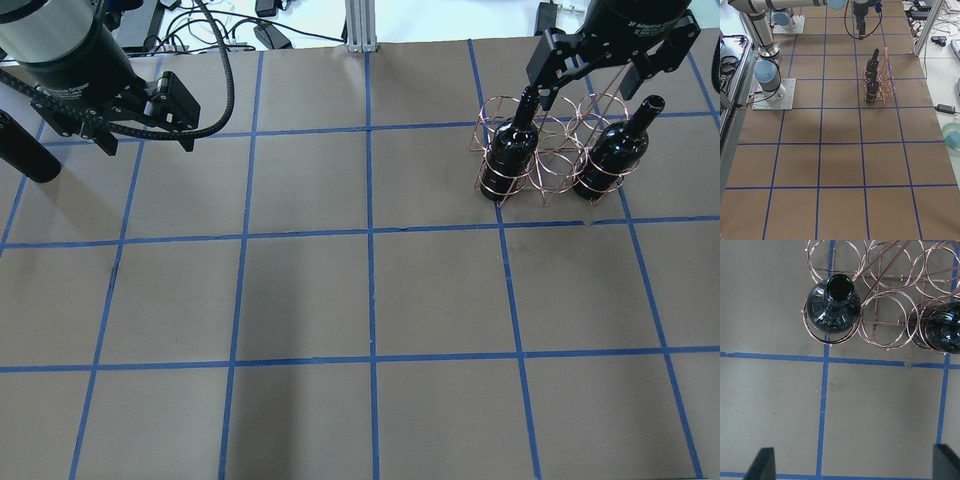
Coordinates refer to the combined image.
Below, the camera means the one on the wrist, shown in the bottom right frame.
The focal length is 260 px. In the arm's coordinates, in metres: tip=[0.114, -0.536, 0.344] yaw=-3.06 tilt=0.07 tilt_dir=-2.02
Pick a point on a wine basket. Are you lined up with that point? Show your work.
Wine basket: pixel (887, 322)
Spot straight below the gripper: (834, 380)
Offset right in the image: about 0.103 m
Offset up in the image: about 0.108 m
Image right, in the arm's axes = (cos(yaw), sin(yaw)) = (cos(-3.06), sin(-3.06)) = (-0.997, -0.082)
Image up, in the arm's axes = (-sin(yaw), cos(yaw)) = (0.082, -0.997)
Move = offset right * image right + offset up * image up = 0.103 * (-0.997, -0.082) + 0.108 * (0.082, -0.997) = (-0.094, -0.116) m
New position = tip + move = (0.114, -0.536) + (-0.094, -0.116) = (0.020, -0.652) m
Length of the move = sqrt((-0.094)^2 + (-0.116)^2) = 0.149 m
Lined up (within 0.02 m)? 0.149 >= 0.02, so no
